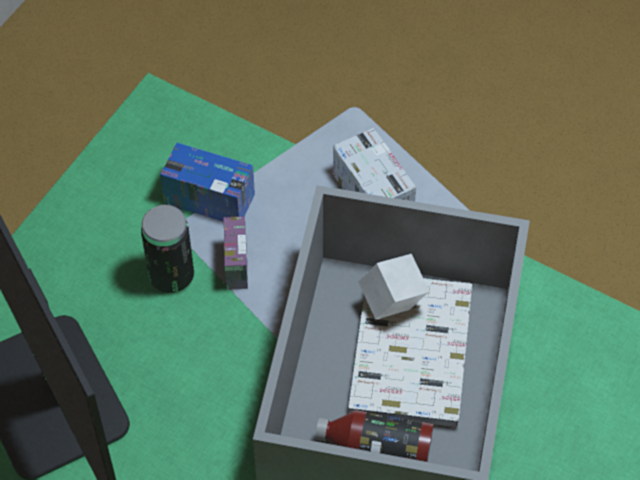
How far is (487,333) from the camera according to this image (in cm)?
232.5

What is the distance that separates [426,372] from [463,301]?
129 mm

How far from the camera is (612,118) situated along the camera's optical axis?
3.501 m

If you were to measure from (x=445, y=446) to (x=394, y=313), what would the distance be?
0.674ft

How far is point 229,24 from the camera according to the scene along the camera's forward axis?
11.965 ft

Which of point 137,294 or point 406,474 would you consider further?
point 137,294

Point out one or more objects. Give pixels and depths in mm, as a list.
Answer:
- cube [393,286]: 2249 mm

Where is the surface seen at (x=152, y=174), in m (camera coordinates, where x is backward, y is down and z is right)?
(-2.483, -0.101, -0.257)

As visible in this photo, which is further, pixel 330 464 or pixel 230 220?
pixel 230 220

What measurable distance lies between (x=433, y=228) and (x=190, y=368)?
39.8 cm

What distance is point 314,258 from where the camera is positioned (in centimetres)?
228.4

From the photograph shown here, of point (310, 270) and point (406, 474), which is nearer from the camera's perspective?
point (406, 474)

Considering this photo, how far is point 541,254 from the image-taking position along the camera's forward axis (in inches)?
130.37

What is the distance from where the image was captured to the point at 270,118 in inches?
137.89

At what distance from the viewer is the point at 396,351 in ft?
7.487

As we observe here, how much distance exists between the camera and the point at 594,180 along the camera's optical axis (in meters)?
3.412

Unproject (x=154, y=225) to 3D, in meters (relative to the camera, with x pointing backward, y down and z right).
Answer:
(-2.263, -0.020, -0.231)

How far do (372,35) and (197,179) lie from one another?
52.55 inches
